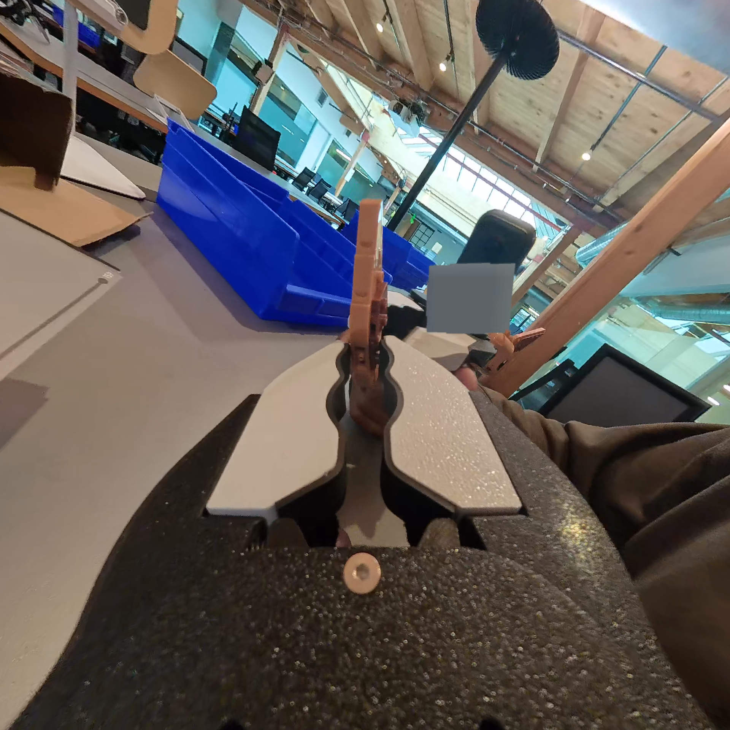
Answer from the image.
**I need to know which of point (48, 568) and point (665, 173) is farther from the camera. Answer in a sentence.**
Comparing how far point (48, 568) and point (665, 173) are from the camera, the farther is point (665, 173).

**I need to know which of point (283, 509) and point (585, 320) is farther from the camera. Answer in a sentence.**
Comparing how far point (283, 509) and point (585, 320) are from the camera, the farther is point (585, 320).

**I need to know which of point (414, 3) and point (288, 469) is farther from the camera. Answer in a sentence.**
Comparing how far point (414, 3) and point (288, 469) are from the camera, the farther is point (414, 3).

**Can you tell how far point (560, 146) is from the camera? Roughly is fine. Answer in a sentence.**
In this image, the depth of point (560, 146) is roughly 4.6 m.

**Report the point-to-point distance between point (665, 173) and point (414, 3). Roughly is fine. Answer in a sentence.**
Between point (665, 173) and point (414, 3), the distance is 3.8 m.

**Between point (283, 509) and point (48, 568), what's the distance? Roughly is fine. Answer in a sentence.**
The distance from point (283, 509) to point (48, 568) is 0.1 m.

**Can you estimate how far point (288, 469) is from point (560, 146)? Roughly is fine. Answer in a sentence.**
Point (288, 469) lies at a distance from point (560, 146) of about 6.3 m.

